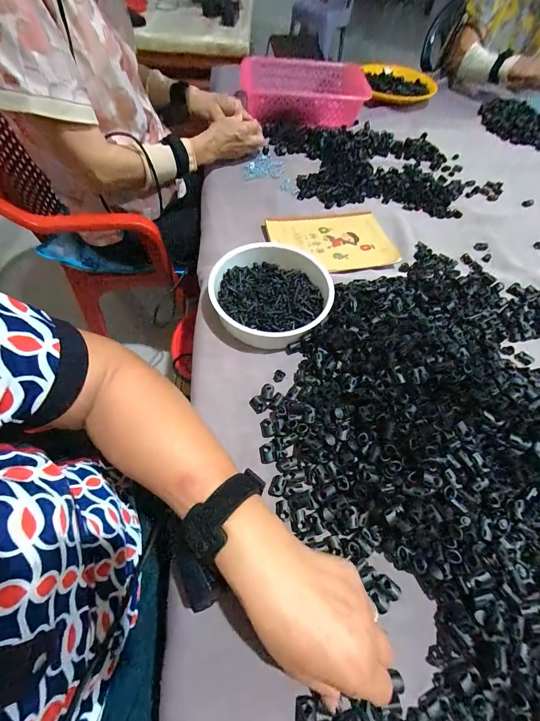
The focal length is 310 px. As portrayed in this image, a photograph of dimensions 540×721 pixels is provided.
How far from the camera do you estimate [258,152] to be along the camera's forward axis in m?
0.648

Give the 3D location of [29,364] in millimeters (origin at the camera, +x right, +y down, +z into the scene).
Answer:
(-156, 3, 201)

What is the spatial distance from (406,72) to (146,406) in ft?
3.739

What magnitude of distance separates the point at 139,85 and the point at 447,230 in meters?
0.659

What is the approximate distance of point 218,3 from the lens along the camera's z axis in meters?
1.123

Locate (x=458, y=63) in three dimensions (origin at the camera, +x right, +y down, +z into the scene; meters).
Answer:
(0.561, -0.882, 0.919)

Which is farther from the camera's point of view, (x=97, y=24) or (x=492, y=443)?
(x=97, y=24)

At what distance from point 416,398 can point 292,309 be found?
0.190 meters

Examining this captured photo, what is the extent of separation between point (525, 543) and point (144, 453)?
0.371 meters

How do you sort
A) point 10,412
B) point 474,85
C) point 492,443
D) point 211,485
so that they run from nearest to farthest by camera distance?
point 10,412 → point 211,485 → point 492,443 → point 474,85

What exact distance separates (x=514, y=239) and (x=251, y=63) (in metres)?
0.723

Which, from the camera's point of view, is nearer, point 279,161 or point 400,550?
point 400,550

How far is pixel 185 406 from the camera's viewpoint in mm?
278

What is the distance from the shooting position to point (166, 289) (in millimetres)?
809

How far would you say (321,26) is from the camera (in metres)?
1.800

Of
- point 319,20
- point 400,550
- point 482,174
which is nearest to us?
point 400,550

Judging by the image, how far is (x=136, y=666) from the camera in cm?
31.3

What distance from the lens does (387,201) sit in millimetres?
627

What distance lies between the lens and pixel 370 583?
0.931 ft

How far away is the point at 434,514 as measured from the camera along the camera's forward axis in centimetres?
29.7

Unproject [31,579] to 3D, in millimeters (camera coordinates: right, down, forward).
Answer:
(-146, 133, 189)

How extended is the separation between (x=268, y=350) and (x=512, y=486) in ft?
0.997

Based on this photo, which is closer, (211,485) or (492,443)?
(211,485)
